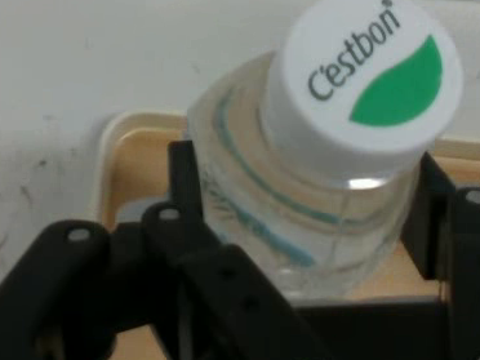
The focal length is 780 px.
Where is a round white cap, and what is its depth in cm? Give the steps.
Location: (363, 92)
Edge pixels: (302, 177), (416, 5)
Size in pixels = √((416 − 302)² + (177 − 5)²) = 206 px
Actual size ≈ 3.9 cm
Depth = focal length × actual size / size in pixels = 780 × 3.9 / 206 = 14.8 cm
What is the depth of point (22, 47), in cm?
40.4
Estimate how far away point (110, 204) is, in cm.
37.5
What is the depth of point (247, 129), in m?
0.16
